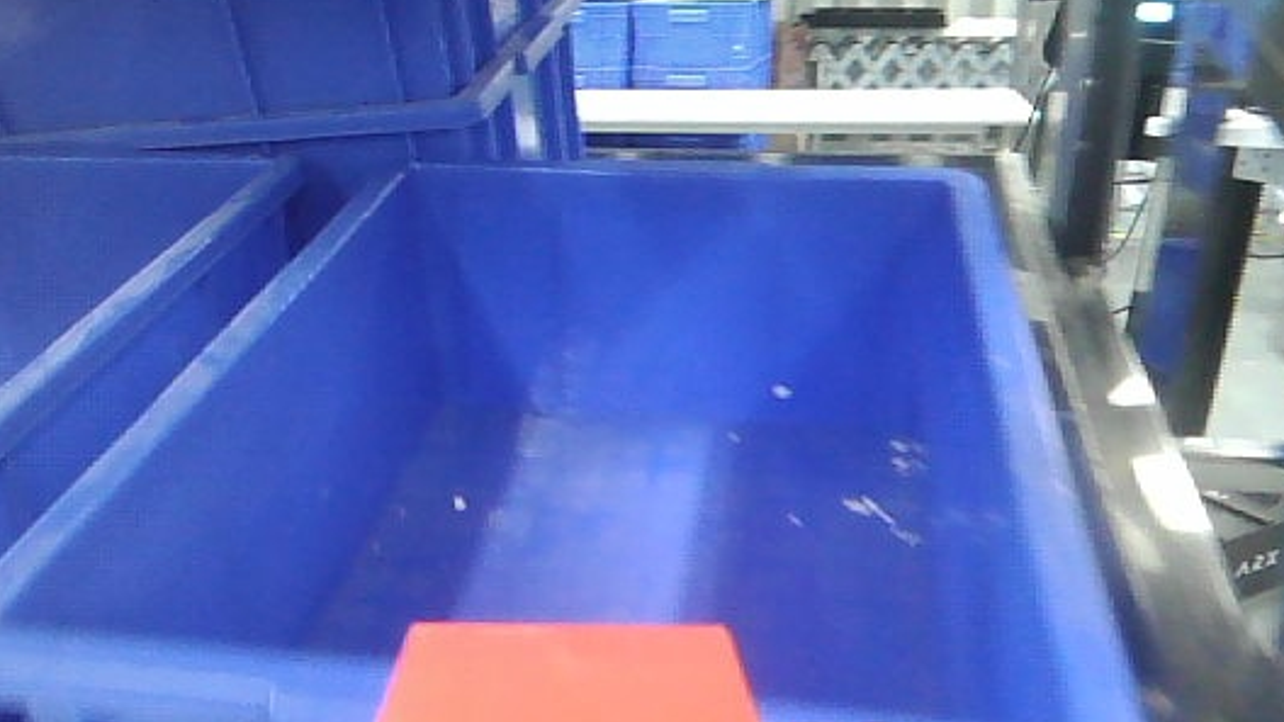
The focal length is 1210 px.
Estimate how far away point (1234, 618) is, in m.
0.618
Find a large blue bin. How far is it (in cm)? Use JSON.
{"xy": [781, 431], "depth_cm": 75.9}
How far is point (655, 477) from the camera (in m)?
0.724
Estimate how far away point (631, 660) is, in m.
0.109
